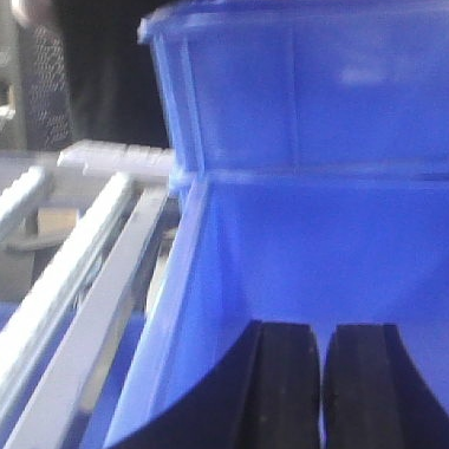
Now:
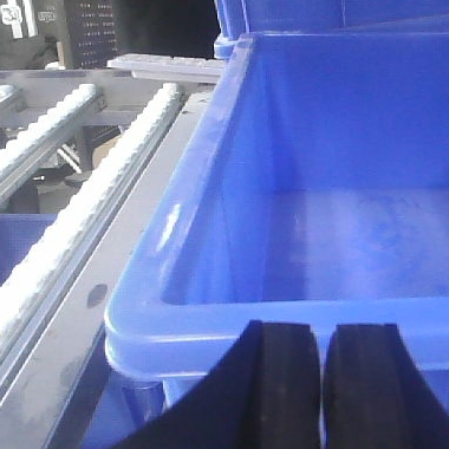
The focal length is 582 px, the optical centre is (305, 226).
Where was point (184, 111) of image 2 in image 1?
[137, 212]
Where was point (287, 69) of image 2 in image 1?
[240, 207]
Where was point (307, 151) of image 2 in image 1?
[257, 282]
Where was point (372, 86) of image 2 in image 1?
[322, 226]
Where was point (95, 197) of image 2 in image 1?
[36, 319]
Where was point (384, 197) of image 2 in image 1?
[330, 330]
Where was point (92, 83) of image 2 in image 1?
[43, 165]
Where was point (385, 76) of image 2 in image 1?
[335, 217]
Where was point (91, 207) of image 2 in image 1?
[31, 332]
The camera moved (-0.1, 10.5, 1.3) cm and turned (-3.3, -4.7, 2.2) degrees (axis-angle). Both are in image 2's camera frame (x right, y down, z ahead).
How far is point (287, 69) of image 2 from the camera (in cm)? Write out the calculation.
Same point in image 1: (240, 207)
Lens distortion: small
Corrected for the turn = (240, 207) rotated by (3.3, 4.7, -2.2) degrees = (287, 175)
Parallax in y = 175 - 69 = 106 px
Pixels from centre = 175 - 226 = -51 px
Depth = (focal length * move down - pixels from centre * move ahead) / parallax = (582 * 10.5 - (-51) * 1.3) / 106 = (6111 - (-66.3)) / 106 = 6177.3 / 106 = 58.3 cm
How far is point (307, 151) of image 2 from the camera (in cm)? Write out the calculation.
Same point in image 1: (257, 282)
Lens distortion: small
Corrected for the turn = (257, 282) rotated by (3.3, 4.7, -2.2) degrees = (306, 249)
Parallax in y = 249 - 151 = 98 px
Pixels from centre = 249 - 226 = 23 px
Depth = (focal length * move down - pixels from centre * move ahead) / parallax = (582 * 10.5 - 23 * 1.3) / 98 = (6111 - 29.9) / 98 = 6081.1 / 98 = 62.1 cm
